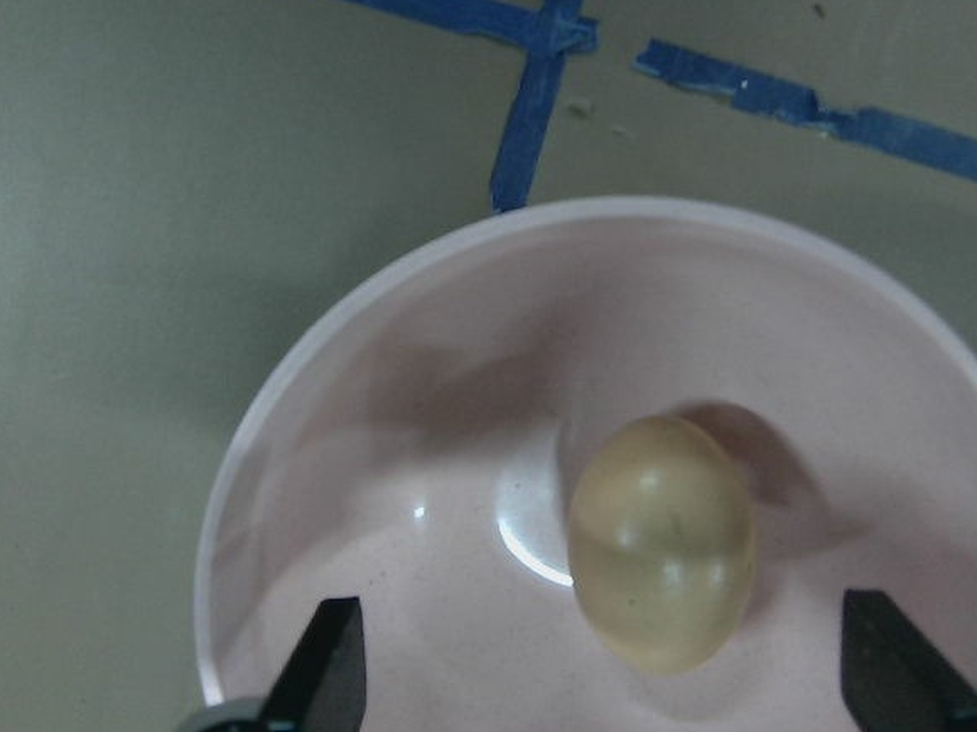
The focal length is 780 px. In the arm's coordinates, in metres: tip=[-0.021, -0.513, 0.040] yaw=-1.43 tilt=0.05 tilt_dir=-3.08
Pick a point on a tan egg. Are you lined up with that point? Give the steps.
Tan egg: at (660, 537)
Spot straight below the gripper: (594, 598)
Error right in the picture ≈ 0.013 m
Error up in the picture ≈ 0.015 m
Picture right, in the arm's axes = (cos(yaw), sin(yaw)) = (cos(-1.43), sin(-1.43)) = (0.140, -0.990)
Picture up, in the arm's axes = (-sin(yaw), cos(yaw)) = (0.990, 0.140)
Move = error right × picture right + error up × picture up = 0.013 × (0.140, -0.990) + 0.015 × (0.990, 0.140) = (0.017, -0.011) m
Target = tip + move = (-0.021, -0.513) + (0.017, -0.011) = (-0.004, -0.524) m
Distance to move = √(0.017² + (-0.011)²) = 0.02025 m
Lined up (within 0.02 m)? 0.02025 ≥ 0.02, so no
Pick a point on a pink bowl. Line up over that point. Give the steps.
Pink bowl: at (328, 434)
Spot straight below the gripper: (594, 598)
Error right in the picture ≈ -0.055 m
Error up in the picture ≈ 0.037 m
Picture right, in the arm's axes = (cos(yaw), sin(yaw)) = (cos(-1.43), sin(-1.43)) = (0.140, -0.990)
Picture up, in the arm's axes = (-sin(yaw), cos(yaw)) = (0.990, 0.140)
Move = error right × picture right + error up × picture up = -0.055 × (0.140, -0.990) + 0.037 × (0.990, 0.140) = (0.029, 0.060) m
Target = tip + move = (-0.021, -0.513) + (0.029, 0.060) = (0.008, -0.453) m
Distance to move = √(0.029² + 0.060²) = 0.067 m
Lined up already (within 0.02 m)? 0.067 ≥ 0.02, so no
